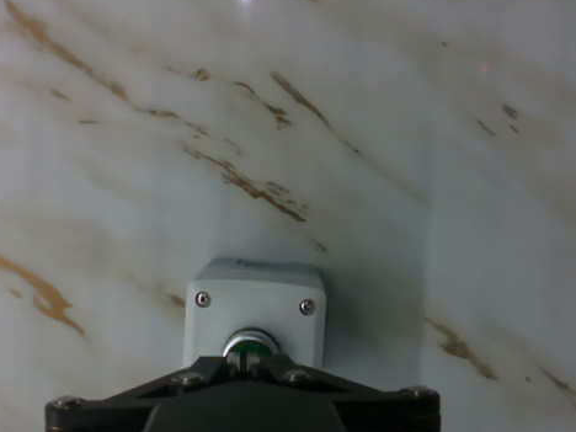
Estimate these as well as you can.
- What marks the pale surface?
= Brown and gold marble-like veins
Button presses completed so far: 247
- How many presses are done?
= So far, 247 button presses have been completed.
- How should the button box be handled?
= Press the button gently and squarely
- Pick the nearer of pixel (x=47, y=388) and the light grey square box at (x=252, y=294).
= light grey square box at (x=252, y=294)
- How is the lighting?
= Rather dim
